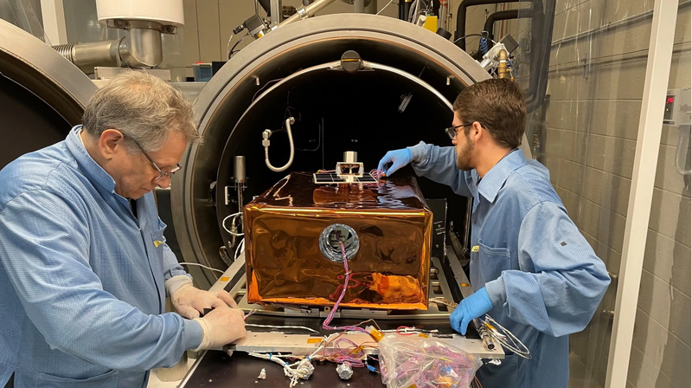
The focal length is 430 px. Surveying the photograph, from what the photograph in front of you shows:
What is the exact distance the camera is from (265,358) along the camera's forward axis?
0.94m

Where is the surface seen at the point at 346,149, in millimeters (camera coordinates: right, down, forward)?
(2, -243, 2344)

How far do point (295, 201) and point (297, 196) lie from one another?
0.06 m

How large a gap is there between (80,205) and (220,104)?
28.2 inches

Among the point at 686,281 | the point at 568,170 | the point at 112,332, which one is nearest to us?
the point at 112,332

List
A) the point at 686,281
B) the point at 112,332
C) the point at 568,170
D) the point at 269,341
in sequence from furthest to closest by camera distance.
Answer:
the point at 568,170, the point at 686,281, the point at 269,341, the point at 112,332

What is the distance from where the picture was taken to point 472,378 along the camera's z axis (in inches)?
34.8

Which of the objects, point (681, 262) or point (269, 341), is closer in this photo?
point (269, 341)

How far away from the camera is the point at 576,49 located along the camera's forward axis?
5.48 feet

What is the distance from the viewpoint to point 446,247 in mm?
1740

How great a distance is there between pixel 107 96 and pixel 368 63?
0.87 meters

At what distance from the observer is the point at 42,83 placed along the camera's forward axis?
1.25m

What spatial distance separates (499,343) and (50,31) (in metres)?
2.26

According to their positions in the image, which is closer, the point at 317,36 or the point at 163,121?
the point at 163,121

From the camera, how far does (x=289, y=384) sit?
2.84ft

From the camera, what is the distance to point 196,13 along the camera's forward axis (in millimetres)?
3977

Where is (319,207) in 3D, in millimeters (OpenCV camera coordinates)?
(-59, 30, 958)

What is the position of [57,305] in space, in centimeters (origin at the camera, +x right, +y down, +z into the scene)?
(-50, 19, 74)

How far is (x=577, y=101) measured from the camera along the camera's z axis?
1679 mm

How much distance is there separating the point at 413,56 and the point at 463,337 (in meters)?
0.95

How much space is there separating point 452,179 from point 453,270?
1.27 feet

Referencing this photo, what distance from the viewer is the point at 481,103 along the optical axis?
1272 mm

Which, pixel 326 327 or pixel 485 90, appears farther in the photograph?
pixel 485 90
